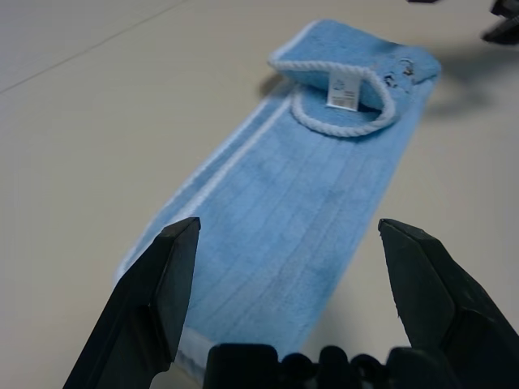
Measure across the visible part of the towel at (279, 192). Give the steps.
True size ≈ 12.7 cm
Opposite edges: (218, 148), (355, 247)
Apparent size = √((355 − 218)² + (247 − 148)²) = 169 px
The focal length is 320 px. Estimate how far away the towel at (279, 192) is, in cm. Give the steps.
Distance = focal length × true size / apparent size = 320 × 12.7 / 169 = 24.0 cm
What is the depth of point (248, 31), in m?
0.408
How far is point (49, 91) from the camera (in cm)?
32.8
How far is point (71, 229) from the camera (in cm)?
22.2
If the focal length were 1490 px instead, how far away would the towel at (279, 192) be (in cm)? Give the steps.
Distance = focal length × true size / apparent size = 1490 × 12.7 / 169 = 112.0 cm
